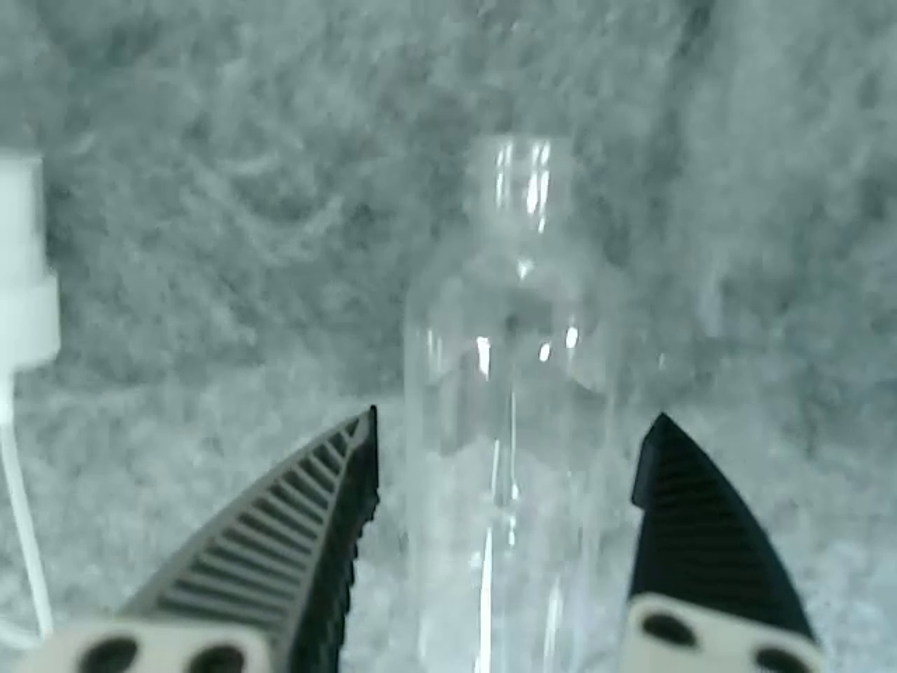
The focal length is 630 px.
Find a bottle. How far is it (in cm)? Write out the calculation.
Position in the image: (474, 311)
Endpoints: (406, 403), (612, 405)
Span in pixels = √((612 − 406)² + (405 − 403)²) = 206 px
True span ≈ 4.5 cm
Distance from the camera = focal length × true span ÷ span in pixels = 630 × 4.5 ÷ 206 = 13.8 cm
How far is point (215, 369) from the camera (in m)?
0.13
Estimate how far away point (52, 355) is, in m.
0.12
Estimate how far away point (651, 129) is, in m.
0.12
